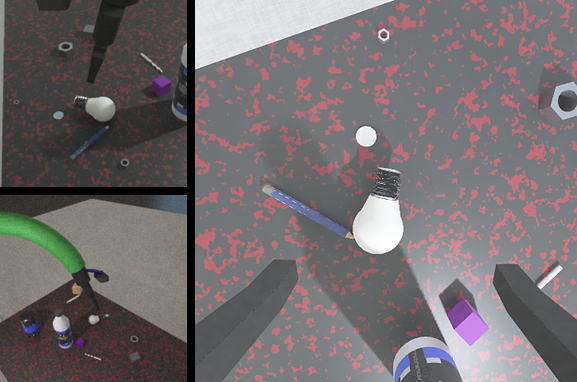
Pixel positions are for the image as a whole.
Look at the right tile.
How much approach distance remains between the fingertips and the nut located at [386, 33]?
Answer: 17.1 cm
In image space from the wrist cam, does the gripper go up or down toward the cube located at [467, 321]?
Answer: down
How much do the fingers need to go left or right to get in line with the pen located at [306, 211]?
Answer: 8.5 cm to the left
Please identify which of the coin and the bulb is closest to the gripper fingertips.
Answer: the bulb
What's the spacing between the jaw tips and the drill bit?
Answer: 23.4 cm
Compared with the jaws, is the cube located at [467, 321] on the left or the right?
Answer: right
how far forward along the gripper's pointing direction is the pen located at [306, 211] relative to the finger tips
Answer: 11.8 cm
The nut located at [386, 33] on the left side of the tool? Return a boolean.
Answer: true
